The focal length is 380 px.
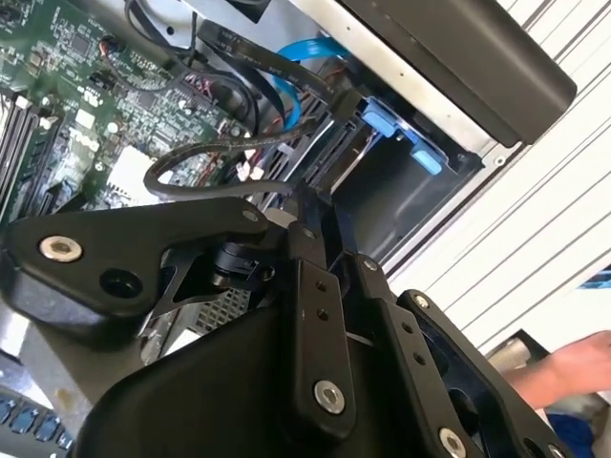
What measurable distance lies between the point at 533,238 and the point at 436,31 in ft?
1.014

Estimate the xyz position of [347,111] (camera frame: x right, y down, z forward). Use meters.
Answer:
(0.017, -0.046, 0.149)

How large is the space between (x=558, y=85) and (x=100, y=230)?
18.1 centimetres

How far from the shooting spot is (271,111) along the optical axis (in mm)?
311

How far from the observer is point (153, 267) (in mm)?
78

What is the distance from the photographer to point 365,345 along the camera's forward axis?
9.4 cm

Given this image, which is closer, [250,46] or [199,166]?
[250,46]

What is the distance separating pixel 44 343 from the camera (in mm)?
64

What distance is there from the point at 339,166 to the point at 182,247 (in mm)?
121

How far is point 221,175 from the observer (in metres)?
0.312

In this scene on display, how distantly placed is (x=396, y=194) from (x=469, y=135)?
0.275 feet

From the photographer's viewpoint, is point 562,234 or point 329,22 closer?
point 329,22

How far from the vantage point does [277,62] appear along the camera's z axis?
14.0 cm

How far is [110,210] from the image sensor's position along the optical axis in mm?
85

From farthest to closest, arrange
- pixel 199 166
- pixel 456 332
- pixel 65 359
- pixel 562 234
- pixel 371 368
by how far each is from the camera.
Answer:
pixel 562 234 > pixel 199 166 > pixel 456 332 > pixel 371 368 > pixel 65 359

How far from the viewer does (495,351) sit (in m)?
0.674

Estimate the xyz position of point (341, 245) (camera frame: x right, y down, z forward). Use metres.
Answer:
(0.013, 0.007, 0.135)
